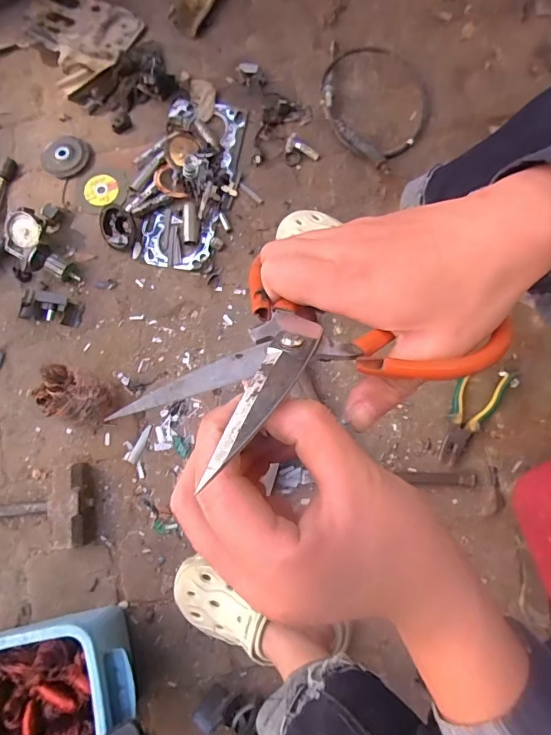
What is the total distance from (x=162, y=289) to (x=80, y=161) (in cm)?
28.0

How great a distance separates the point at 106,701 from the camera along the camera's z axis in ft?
1.768

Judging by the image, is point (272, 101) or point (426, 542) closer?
point (426, 542)

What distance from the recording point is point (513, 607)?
0.667 meters

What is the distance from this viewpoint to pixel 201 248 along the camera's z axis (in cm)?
76.5

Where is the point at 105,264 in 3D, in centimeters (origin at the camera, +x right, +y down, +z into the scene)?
(-30.4, -18.4, 77.6)

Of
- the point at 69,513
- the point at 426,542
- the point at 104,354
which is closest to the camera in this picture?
the point at 426,542

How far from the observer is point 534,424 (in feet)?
2.346

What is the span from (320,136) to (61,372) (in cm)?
60.3

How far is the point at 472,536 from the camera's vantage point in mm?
688

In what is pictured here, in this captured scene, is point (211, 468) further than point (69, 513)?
No

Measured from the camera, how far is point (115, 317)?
2.459 ft

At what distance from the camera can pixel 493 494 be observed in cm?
68.8

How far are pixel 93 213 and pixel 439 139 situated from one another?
2.126 ft

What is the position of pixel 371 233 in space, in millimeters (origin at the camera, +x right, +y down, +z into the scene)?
(49, -69, 222)

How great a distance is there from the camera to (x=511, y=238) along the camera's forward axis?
0.660 ft

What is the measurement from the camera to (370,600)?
0.156 metres

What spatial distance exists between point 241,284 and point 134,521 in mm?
434

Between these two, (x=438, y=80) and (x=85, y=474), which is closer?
(x=85, y=474)

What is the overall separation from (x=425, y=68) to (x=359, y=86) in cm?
13.2

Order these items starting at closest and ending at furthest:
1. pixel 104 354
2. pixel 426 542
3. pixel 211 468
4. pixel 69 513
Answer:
pixel 211 468
pixel 426 542
pixel 69 513
pixel 104 354

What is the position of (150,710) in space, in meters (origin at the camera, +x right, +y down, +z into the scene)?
(-0.185, 0.511, 0.645)

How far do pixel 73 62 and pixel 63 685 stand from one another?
3.304 feet
